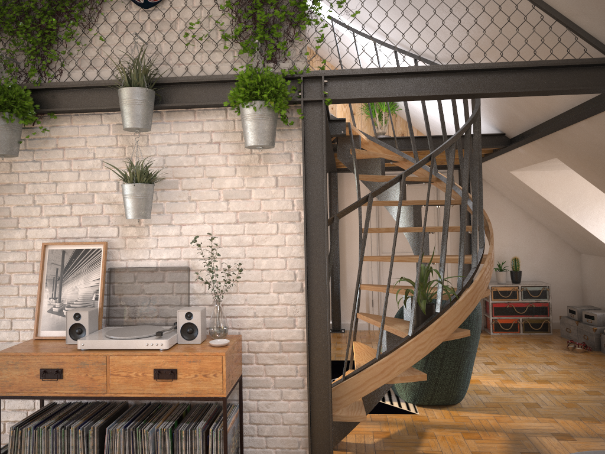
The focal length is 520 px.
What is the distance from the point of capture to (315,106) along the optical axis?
314cm

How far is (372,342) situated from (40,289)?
475 centimetres

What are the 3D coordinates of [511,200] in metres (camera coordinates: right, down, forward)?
(3.05, -0.06, 7.62)

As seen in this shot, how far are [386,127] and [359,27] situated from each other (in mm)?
1937

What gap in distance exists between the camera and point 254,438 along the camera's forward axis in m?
3.16

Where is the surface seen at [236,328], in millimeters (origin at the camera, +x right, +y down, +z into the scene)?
(-405, 756, 3186)

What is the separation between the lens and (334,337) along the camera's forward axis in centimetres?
735

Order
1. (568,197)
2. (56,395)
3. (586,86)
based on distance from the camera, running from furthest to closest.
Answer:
(568,197), (586,86), (56,395)

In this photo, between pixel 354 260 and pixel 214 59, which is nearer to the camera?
pixel 214 59

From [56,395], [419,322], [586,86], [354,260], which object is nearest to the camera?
[56,395]

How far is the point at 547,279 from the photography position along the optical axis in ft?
24.9

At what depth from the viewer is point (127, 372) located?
2.77m

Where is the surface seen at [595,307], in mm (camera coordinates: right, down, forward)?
(3851, 1343, 6873)

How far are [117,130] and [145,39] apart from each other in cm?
59

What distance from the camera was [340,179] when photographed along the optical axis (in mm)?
7893

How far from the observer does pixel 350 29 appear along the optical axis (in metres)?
5.46

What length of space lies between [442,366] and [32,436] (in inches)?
122

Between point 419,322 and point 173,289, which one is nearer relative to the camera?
point 173,289

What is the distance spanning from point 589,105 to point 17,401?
428 centimetres

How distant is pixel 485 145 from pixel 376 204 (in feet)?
5.77

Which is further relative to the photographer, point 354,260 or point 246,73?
point 354,260

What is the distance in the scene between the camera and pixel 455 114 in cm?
469

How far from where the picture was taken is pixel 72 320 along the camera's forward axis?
299 cm
